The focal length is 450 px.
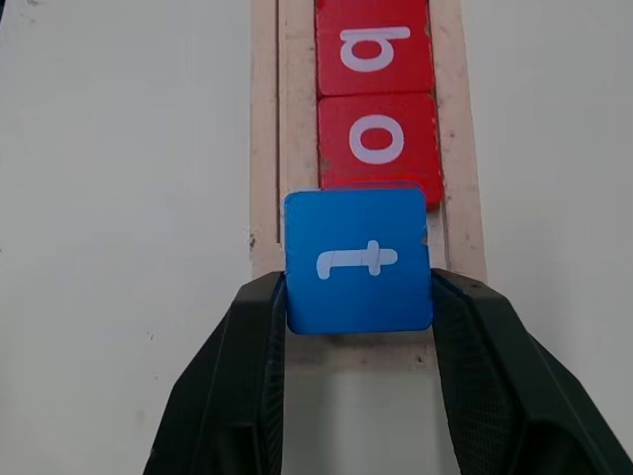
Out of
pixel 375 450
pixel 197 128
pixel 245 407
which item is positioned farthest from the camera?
pixel 197 128

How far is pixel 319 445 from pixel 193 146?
9.6 cm

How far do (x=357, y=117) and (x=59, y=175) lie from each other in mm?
98

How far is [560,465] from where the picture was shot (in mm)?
59

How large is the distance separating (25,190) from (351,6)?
0.11m

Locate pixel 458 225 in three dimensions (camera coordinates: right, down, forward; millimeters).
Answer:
(36, -3, 113)

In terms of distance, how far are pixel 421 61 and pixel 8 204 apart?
0.13 metres

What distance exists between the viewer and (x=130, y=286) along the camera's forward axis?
5.31 inches

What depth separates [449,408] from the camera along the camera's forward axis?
0.287 ft

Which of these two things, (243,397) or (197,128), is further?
(197,128)

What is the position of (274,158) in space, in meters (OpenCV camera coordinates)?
(-0.011, -0.021, 0.118)

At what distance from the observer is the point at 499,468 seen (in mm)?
63

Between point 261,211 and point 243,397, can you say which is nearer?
point 243,397

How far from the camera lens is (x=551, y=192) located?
13.5 centimetres

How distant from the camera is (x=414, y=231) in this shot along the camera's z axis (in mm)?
93

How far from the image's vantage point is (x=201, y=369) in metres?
0.07

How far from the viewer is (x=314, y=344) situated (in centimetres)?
11.0

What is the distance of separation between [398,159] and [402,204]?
22 mm

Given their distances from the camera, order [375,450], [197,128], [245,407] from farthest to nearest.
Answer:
[197,128] > [375,450] > [245,407]

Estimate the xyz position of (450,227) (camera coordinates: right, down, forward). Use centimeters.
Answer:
(3.3, -0.2, 11.3)

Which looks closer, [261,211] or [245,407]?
[245,407]

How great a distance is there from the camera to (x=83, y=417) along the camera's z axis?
128 mm

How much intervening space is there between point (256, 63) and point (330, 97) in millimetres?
25
